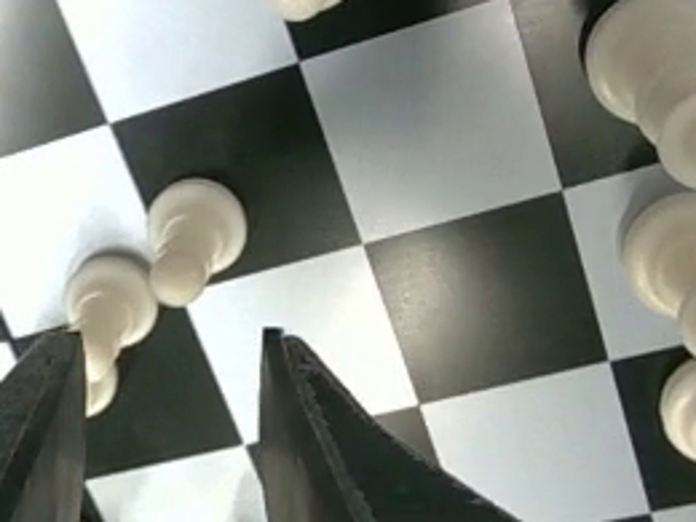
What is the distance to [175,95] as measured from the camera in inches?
6.93

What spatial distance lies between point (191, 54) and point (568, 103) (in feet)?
0.185

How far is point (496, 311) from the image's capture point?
191 mm

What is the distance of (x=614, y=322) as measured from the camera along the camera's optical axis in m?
0.192

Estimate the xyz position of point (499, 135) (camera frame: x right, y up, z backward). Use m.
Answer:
(0.022, 0.019, -0.178)

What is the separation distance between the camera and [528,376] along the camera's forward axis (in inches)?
7.75

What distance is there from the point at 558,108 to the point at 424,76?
2.0cm

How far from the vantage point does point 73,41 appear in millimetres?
173

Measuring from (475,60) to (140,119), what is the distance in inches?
2.03

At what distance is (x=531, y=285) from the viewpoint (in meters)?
0.189

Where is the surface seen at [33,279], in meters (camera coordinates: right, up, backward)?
(-0.054, -0.003, -0.191)

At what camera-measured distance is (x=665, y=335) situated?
0.192 meters

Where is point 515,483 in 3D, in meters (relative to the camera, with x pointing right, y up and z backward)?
(0.028, -0.038, -0.206)

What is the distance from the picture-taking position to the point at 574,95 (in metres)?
0.175

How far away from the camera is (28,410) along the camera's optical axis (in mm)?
110

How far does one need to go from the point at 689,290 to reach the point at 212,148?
0.238 ft
